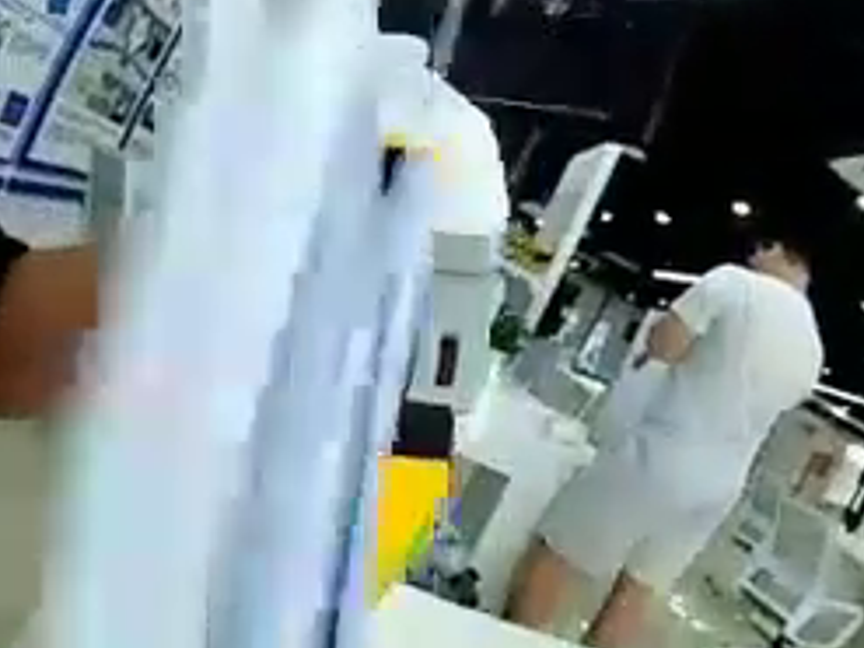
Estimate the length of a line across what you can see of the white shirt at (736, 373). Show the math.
True size ≈ 52.7 cm
Edges: (705, 482), (765, 274)
Apparent size = √((765 − 705)² + (482 − 274)²) = 216 px
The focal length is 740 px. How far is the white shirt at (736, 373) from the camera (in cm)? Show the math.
Depth = focal length × true size / apparent size = 740 × 52.7 / 216 = 180.5 cm
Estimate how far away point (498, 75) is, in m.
0.870
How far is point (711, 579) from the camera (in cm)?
439.7
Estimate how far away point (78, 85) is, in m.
2.347
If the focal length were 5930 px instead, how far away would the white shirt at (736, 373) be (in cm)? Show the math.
Depth = focal length × true size / apparent size = 5930 × 52.7 / 216 = 1446.8 cm
